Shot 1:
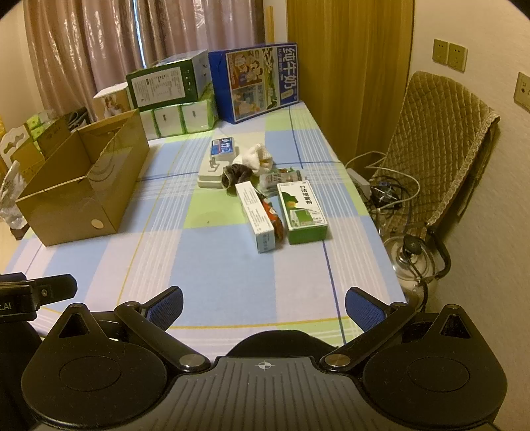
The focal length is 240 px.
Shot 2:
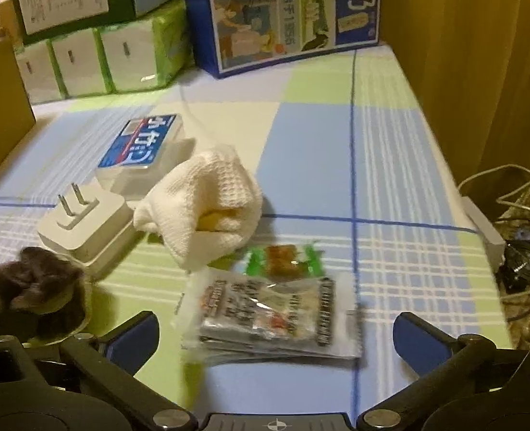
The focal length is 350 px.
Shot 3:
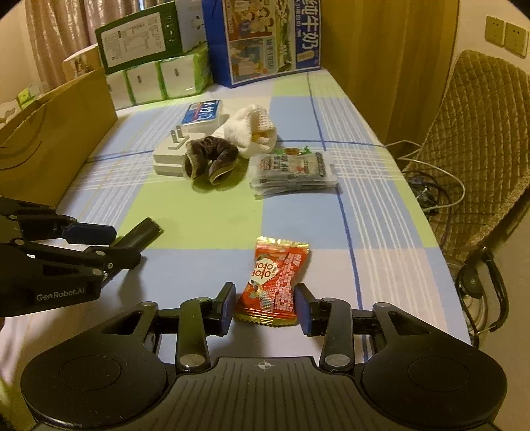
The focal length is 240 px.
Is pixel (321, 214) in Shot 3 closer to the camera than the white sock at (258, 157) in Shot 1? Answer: Yes
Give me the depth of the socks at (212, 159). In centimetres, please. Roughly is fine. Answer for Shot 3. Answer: 25
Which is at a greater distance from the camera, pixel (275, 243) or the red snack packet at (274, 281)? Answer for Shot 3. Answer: pixel (275, 243)
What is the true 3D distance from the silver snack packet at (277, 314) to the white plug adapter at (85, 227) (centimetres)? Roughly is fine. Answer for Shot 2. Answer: 14
